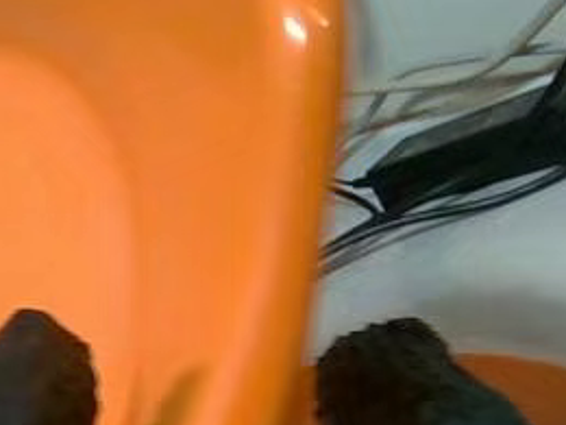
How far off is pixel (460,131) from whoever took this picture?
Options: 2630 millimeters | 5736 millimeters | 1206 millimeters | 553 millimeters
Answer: 553 millimeters
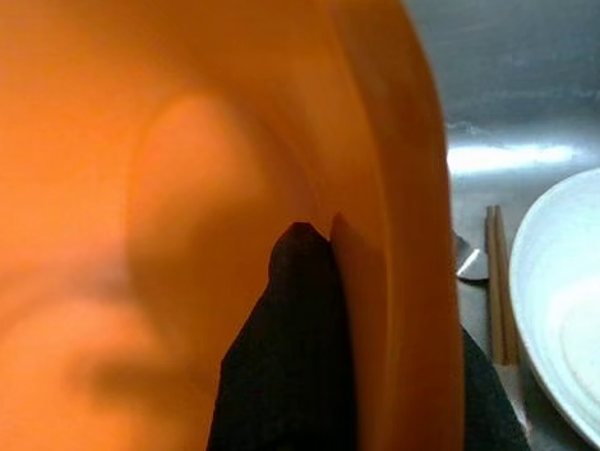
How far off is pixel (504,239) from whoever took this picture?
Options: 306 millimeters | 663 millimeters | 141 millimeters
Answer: 306 millimeters
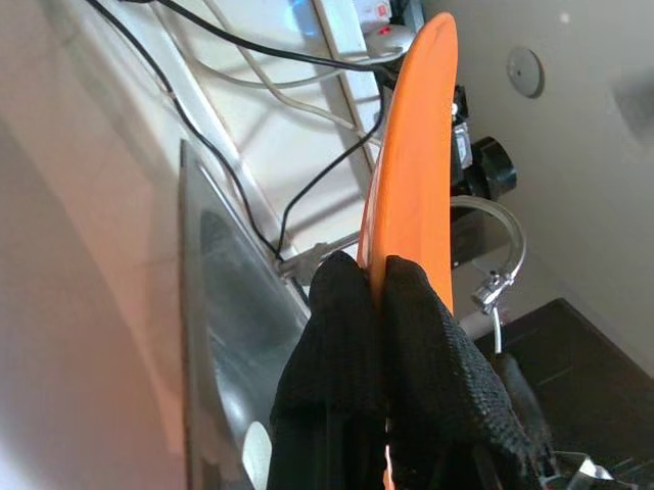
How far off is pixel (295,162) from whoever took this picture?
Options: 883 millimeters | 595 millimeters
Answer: 595 millimeters
